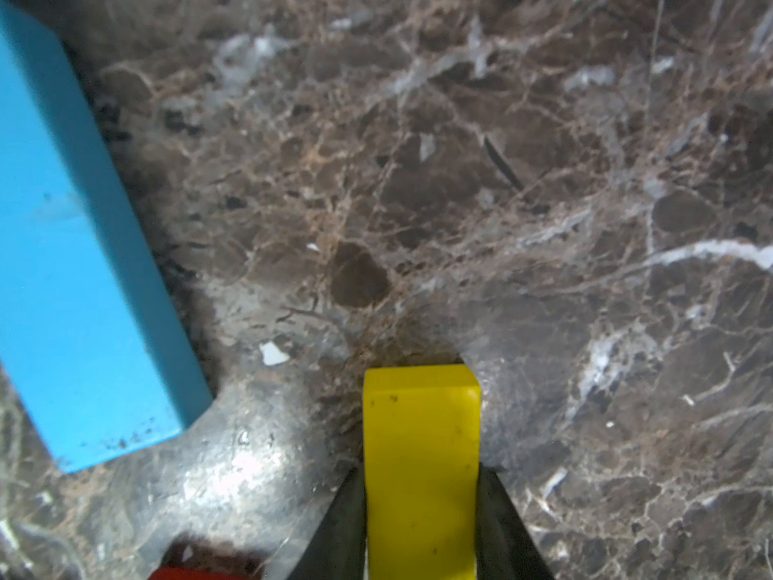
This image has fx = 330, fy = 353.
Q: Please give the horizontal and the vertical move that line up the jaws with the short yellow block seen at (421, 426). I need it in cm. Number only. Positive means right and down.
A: (0.0, -2.5)
